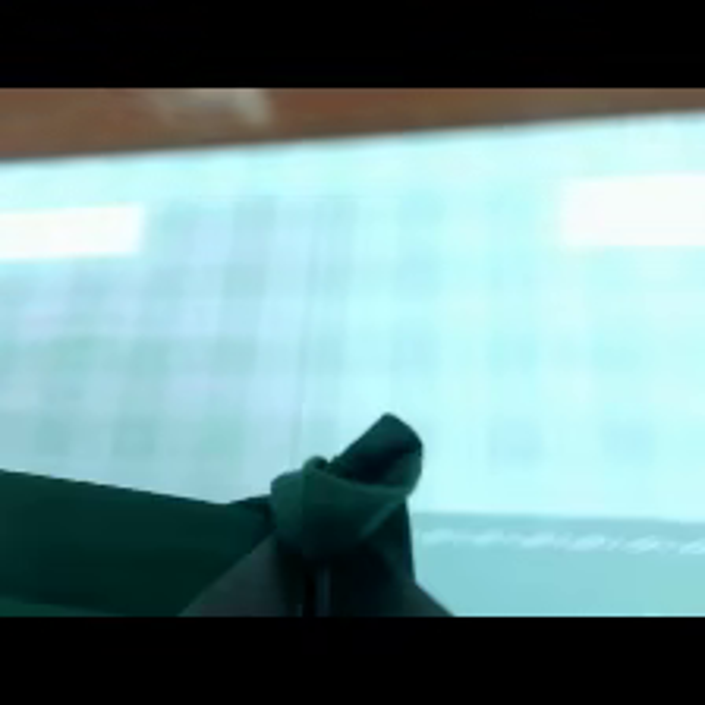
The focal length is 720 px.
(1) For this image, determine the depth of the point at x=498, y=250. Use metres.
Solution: 0.605 m
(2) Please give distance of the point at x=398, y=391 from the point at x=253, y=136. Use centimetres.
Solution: 29.1 cm
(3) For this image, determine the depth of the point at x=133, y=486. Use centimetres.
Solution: 59.4 cm
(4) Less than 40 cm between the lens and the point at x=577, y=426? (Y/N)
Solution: N
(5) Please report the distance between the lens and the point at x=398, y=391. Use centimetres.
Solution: 57.6 cm
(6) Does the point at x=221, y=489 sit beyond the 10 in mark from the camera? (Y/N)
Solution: Y
